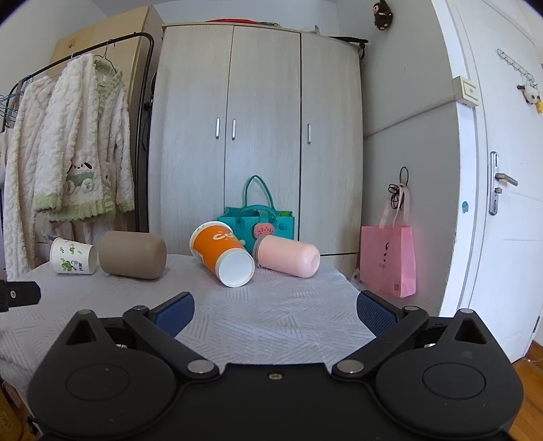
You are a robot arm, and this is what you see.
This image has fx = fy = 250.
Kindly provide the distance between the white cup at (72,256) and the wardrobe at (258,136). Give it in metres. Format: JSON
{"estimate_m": 0.938}
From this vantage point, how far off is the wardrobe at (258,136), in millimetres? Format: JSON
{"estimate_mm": 1082}
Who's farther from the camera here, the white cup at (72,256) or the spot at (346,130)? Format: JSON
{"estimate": "spot at (346,130)"}
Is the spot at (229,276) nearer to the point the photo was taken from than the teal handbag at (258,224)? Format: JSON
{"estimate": true}
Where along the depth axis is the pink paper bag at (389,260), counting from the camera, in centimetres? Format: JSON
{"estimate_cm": 90.3}
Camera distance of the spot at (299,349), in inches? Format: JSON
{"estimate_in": 8.9}
